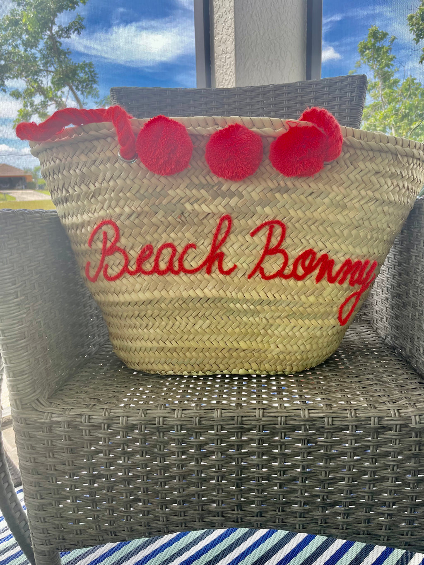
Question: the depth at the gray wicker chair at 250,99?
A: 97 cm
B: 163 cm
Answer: A: 97 cm

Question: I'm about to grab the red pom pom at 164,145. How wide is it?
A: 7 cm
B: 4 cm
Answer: A: 7 cm

